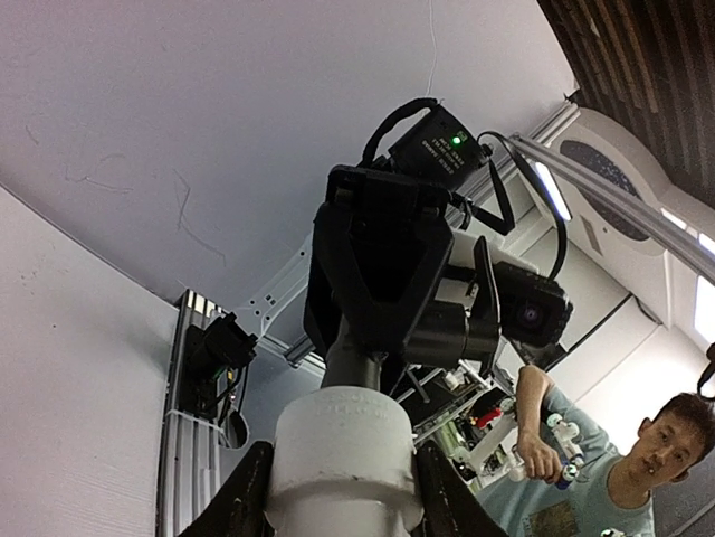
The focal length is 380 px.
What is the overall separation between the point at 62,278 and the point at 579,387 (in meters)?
4.998

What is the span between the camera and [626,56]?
159.3 centimetres

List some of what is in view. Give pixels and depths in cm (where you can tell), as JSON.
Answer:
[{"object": "green light", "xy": [455, 139], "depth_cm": 26.2}, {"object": "person", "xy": [659, 449]}, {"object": "white pipe fitting", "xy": [341, 442], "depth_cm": 7.7}]

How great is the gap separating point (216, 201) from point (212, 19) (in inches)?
12.88

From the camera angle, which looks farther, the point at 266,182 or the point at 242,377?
the point at 242,377

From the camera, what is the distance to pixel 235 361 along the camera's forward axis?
57.4 cm

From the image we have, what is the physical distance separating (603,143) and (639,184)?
0.391m

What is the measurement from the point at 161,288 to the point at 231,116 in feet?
1.262

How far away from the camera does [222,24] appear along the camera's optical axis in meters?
0.504

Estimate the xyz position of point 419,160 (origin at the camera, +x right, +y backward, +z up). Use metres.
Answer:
(0.051, -0.264, 0.073)

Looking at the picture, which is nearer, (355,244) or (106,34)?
(355,244)

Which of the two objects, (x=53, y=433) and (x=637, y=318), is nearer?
(x=53, y=433)

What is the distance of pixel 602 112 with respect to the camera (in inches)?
90.09

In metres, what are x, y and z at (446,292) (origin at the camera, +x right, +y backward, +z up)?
(0.053, -0.201, -0.016)

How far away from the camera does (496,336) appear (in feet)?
0.493

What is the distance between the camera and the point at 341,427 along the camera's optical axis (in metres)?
0.081

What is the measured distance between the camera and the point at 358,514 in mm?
64

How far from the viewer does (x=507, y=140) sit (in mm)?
724
